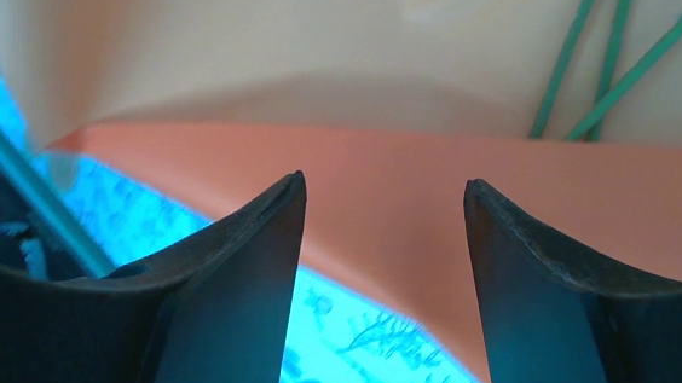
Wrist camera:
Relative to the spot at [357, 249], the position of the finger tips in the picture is higher.
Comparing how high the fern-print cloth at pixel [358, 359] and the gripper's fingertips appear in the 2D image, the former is lower.
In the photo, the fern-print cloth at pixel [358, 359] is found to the left of the gripper.
